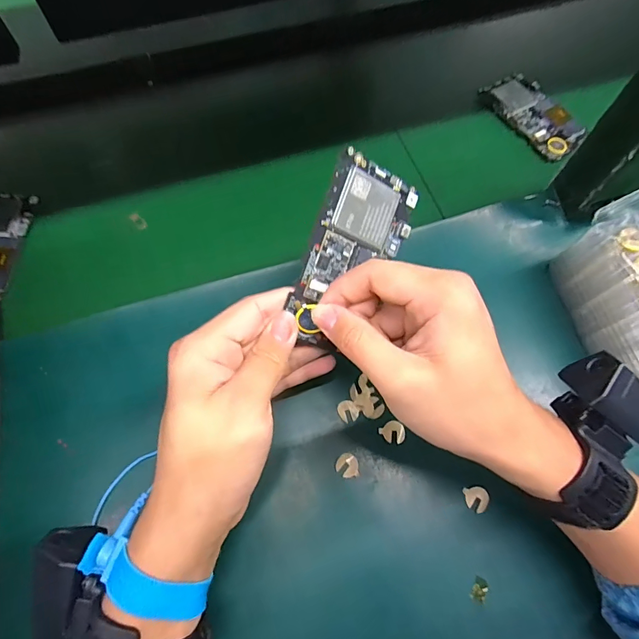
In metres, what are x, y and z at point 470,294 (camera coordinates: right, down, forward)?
(0.077, -0.013, 0.204)

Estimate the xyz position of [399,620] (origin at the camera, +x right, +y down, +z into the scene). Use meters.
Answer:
(0.057, 0.217, 0.291)

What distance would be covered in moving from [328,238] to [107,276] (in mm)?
252

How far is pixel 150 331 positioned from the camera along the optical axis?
35.9 centimetres

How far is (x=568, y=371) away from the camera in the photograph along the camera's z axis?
0.242 metres

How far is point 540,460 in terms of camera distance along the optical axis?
8.26 inches

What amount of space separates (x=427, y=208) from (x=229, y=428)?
0.311 m

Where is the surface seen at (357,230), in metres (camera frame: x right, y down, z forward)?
(0.025, -0.058, 0.261)

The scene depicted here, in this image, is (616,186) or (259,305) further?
(616,186)

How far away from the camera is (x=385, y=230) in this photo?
272 millimetres

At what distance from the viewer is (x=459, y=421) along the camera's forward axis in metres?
0.207

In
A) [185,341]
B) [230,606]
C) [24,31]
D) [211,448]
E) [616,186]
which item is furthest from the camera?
[24,31]

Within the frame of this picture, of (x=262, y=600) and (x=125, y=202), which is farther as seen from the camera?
(x=125, y=202)

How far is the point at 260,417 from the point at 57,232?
31.9 cm

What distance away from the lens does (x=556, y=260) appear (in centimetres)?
35.6

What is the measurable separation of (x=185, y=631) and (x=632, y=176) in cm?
43.7

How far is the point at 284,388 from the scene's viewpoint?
10.99 inches

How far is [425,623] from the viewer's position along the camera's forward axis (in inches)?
11.33

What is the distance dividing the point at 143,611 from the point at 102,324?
233 mm

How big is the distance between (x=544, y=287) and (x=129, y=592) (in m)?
0.392

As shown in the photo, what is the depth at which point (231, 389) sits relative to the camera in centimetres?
21.2

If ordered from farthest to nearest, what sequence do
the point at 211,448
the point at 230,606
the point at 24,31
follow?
the point at 24,31 > the point at 230,606 > the point at 211,448

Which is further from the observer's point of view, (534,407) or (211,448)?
(534,407)
